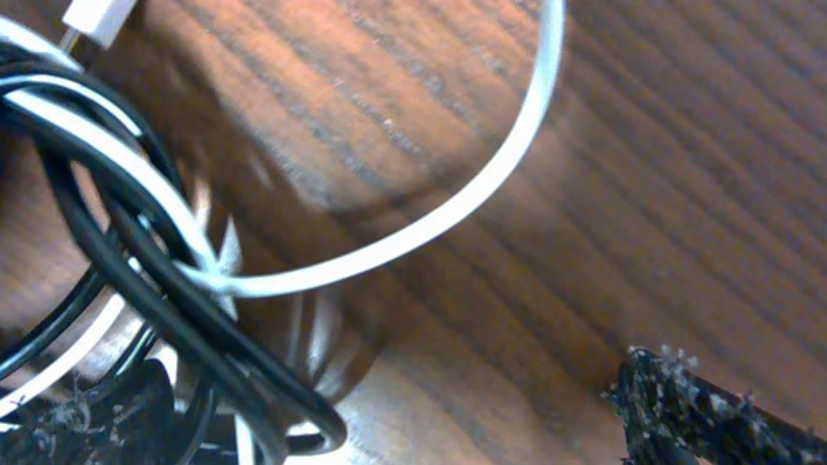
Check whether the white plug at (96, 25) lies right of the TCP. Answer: No.
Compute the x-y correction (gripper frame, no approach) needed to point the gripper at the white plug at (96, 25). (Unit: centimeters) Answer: left: 5.9, up: 7.4
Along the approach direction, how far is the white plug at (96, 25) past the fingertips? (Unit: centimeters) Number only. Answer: 2.8
